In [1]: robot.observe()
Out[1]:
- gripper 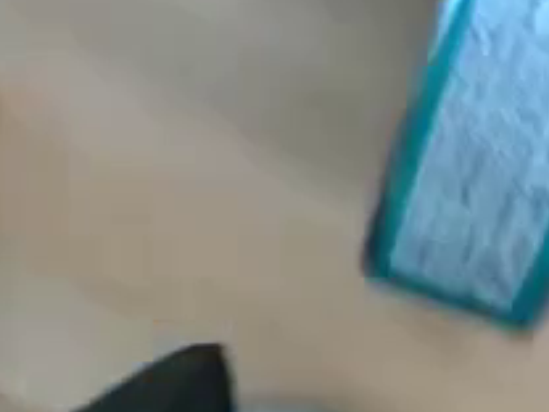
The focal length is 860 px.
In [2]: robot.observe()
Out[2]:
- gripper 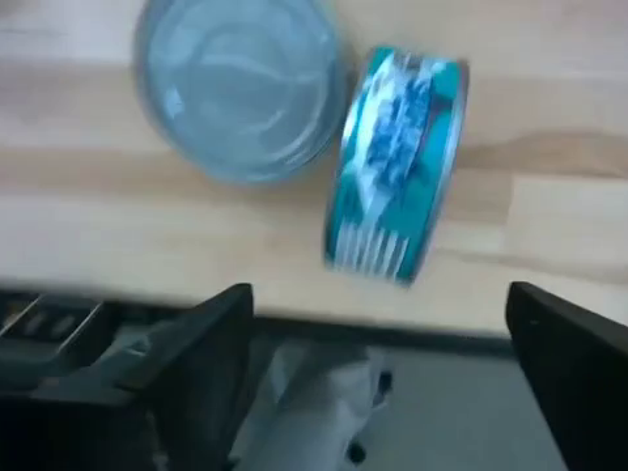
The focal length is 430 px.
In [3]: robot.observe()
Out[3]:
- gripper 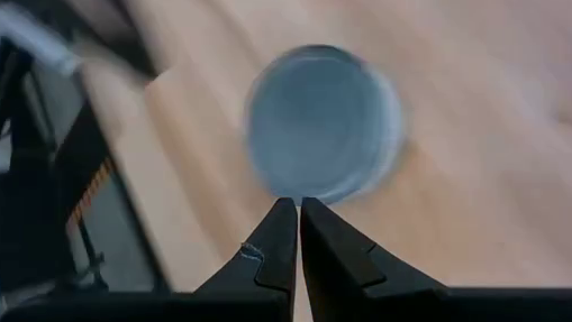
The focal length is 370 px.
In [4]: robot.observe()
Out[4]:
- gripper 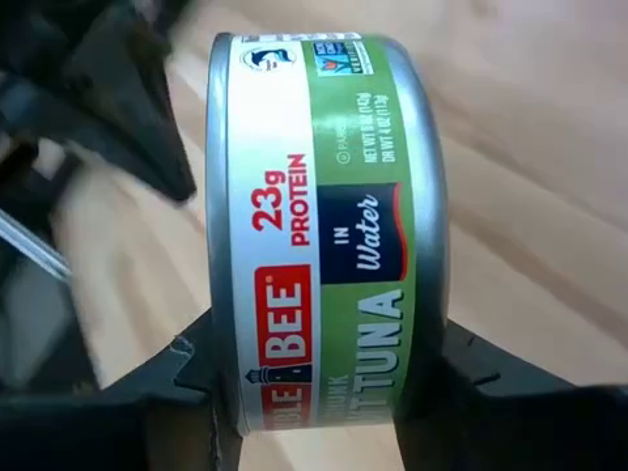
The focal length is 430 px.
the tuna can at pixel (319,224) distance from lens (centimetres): 5.9
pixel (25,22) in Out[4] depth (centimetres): 16.2
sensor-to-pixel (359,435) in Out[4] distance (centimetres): 24.8
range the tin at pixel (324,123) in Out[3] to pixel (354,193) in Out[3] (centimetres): 3.8
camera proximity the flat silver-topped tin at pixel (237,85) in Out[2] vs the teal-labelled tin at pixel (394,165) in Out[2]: teal-labelled tin
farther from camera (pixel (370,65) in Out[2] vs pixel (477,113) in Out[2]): pixel (477,113) in Out[2]
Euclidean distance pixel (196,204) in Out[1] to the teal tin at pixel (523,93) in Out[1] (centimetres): 12.2
